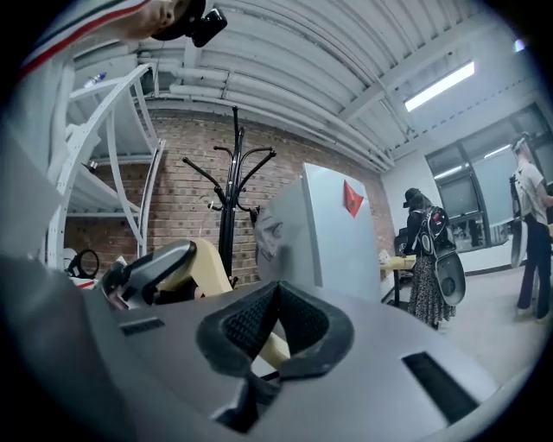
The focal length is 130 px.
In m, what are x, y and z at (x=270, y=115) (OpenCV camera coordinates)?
(-0.075, -1.072, 1.143)

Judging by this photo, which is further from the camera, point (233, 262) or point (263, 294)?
point (233, 262)

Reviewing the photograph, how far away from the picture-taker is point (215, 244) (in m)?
0.865

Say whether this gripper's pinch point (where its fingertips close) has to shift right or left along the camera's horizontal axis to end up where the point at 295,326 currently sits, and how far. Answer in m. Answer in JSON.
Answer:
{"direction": "right", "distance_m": 0.020}

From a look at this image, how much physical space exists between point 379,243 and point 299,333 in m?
2.573

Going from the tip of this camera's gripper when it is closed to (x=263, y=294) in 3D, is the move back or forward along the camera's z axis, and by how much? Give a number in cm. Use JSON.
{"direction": "back", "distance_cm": 2.4}

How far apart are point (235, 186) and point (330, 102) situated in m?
1.867

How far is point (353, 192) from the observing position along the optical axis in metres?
0.615

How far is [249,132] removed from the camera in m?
1.196

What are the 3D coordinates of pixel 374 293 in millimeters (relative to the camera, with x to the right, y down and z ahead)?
(547, 424, 577)

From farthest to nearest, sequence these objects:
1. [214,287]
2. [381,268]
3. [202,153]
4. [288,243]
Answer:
[381,268] > [202,153] > [288,243] > [214,287]

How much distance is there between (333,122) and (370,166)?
5.214ft

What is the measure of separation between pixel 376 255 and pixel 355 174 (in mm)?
1807

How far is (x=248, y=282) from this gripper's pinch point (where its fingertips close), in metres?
0.929

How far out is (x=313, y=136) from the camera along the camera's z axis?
61.78 inches

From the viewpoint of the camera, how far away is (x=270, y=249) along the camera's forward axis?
0.457 meters

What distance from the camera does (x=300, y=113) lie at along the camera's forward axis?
1.183 metres

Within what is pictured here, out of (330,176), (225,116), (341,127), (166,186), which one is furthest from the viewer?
(341,127)

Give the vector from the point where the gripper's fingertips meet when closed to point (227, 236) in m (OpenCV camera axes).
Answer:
(-0.171, 0.012, 0.343)

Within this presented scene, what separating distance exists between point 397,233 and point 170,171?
12.789 feet

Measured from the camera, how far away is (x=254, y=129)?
123.7 centimetres

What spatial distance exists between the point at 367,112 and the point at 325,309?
8.178 feet

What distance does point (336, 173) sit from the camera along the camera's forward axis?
0.606 metres

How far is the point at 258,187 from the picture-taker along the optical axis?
1.104 m

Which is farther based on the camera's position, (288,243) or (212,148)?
(212,148)

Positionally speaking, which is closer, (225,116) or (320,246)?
(320,246)

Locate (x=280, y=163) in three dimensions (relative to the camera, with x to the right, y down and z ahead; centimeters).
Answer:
(3.1, -56.4, 127.1)
